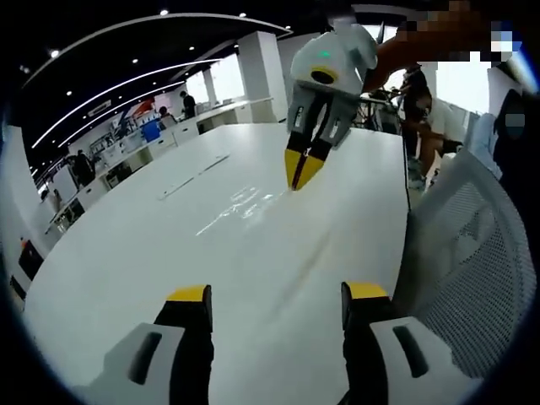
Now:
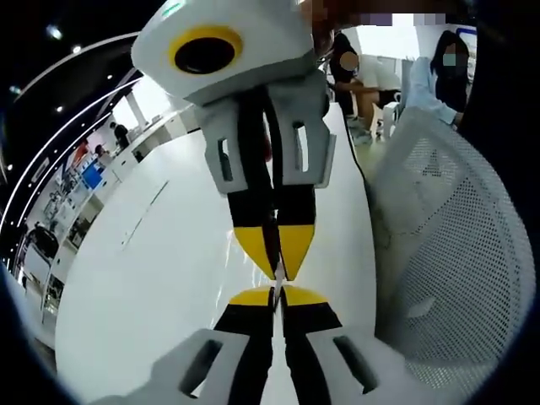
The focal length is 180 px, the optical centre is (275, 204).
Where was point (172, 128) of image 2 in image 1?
[240, 114]
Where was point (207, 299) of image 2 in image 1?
[232, 263]
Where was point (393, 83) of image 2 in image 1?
[458, 135]
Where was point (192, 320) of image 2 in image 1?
[209, 277]
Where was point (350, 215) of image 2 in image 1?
[389, 234]
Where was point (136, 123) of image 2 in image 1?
[206, 99]
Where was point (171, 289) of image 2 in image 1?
[200, 245]
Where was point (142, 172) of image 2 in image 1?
[201, 143]
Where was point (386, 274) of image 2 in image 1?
[404, 296]
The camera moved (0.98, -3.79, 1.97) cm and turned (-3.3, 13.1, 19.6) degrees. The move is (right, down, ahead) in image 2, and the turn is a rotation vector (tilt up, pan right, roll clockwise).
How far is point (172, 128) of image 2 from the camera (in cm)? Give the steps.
Same point in image 1: (240, 114)
Lens distortion: too large to triangulate
Depth ≈ 228.5 cm
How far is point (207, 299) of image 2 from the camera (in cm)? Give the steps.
Same point in image 1: (232, 263)
Lens distortion: too large to triangulate
Depth ≈ 22.2 cm
